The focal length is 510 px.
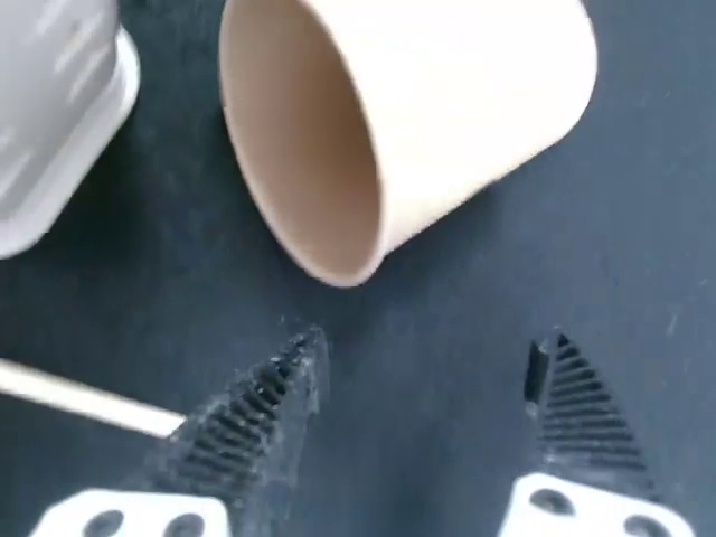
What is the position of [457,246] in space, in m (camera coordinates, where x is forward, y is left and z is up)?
(0.192, -0.040, 0.006)

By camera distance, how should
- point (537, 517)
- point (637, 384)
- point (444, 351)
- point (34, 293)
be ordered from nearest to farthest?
point (537, 517) → point (34, 293) → point (444, 351) → point (637, 384)

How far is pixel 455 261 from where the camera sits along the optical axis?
0.19 m

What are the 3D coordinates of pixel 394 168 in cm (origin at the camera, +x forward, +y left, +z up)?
(9.8, -0.8, 1.8)

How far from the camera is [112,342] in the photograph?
0.14m

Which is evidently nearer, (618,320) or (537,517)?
(537,517)

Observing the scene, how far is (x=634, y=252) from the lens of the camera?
23.4cm

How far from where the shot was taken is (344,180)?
15.3 centimetres

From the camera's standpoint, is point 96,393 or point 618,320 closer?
point 96,393

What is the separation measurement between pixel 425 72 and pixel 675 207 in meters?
0.20

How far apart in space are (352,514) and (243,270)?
3.74 inches

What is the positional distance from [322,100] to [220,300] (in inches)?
2.67

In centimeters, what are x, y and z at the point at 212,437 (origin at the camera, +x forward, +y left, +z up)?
(9.3, 2.5, -3.2)

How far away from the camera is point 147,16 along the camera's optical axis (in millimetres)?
142

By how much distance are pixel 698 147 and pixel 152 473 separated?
0.903ft

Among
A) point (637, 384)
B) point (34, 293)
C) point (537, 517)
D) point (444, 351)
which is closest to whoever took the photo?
point (537, 517)

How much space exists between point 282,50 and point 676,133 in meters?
0.20

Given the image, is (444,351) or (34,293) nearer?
(34,293)

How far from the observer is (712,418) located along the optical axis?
0.878 feet

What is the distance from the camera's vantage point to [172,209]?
0.15 meters

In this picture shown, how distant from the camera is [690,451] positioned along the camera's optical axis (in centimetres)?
26.2

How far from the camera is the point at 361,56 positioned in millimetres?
92

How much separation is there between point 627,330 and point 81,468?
224 mm
